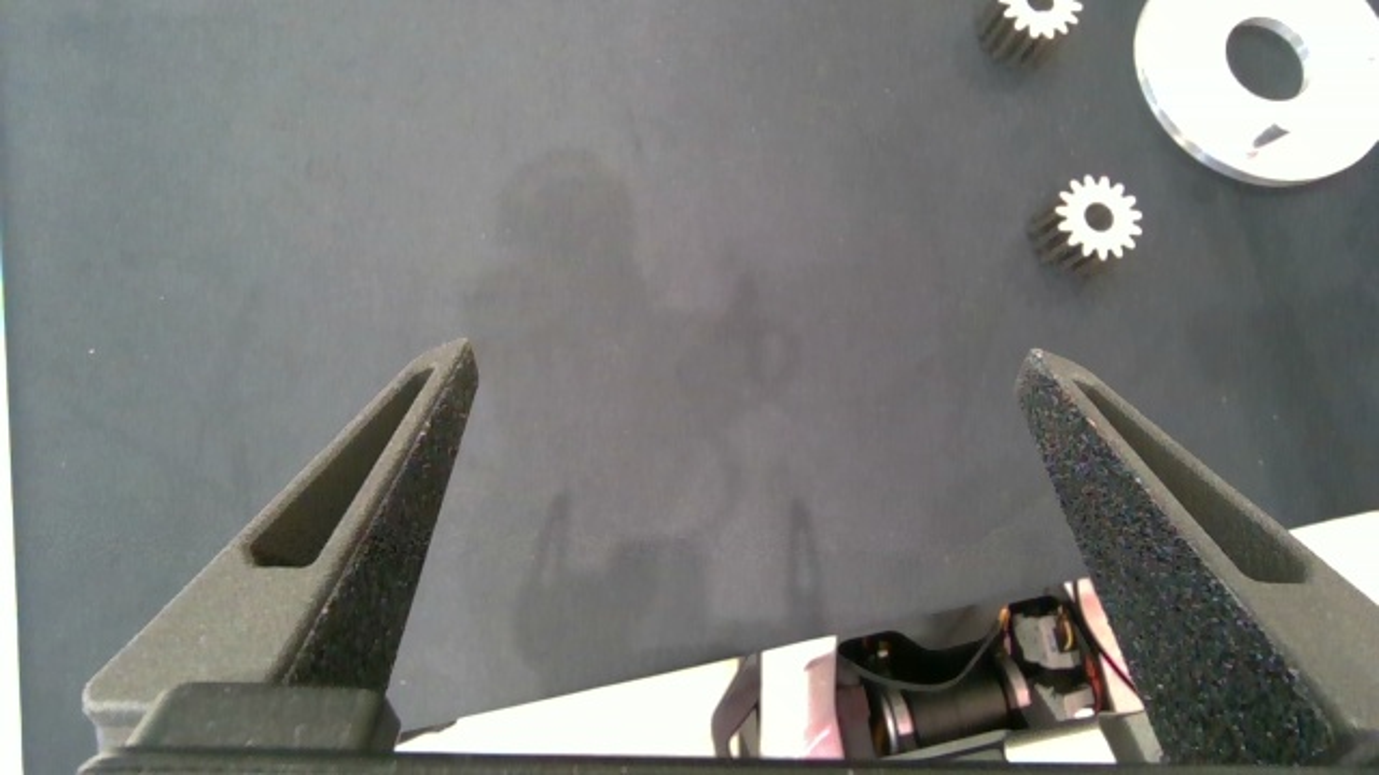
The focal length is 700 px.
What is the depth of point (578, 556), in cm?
31.0
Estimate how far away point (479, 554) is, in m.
0.307
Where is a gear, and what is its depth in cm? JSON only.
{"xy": [1084, 233], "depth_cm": 32.5}
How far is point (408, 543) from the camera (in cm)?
9.5
